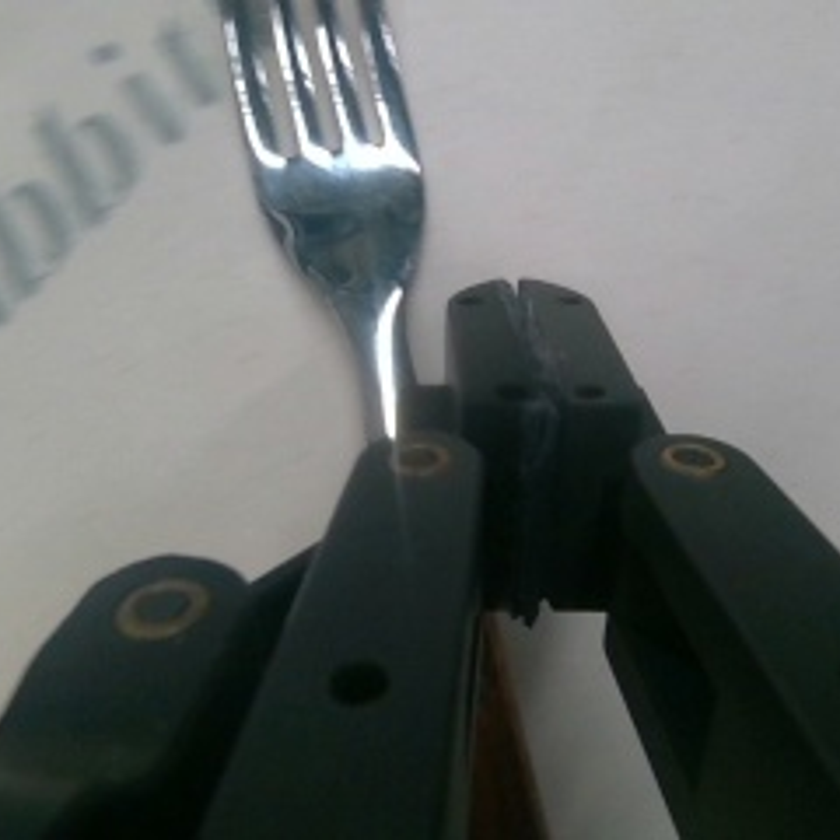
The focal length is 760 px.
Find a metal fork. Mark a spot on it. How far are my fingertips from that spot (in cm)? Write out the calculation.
Where the fingertips would meet: pixel (495, 387), depth ≈ 10.8 cm
Metal fork: pixel (334, 166), depth ≈ 11.1 cm
Forward = object depth - fingertip depth = 11.1 - 10.8 = 0.3 cm
Right of the fingertips ≈ -2.3 cm
Down from the fingertips ≈ -3.2 cm
Distance = √(forward² + right² + down²) = √(0.3² + (-2.3)² + (-3.2)²) = 4.0 cm
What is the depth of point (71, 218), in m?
0.107
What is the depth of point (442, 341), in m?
0.106
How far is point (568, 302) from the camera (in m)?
0.108
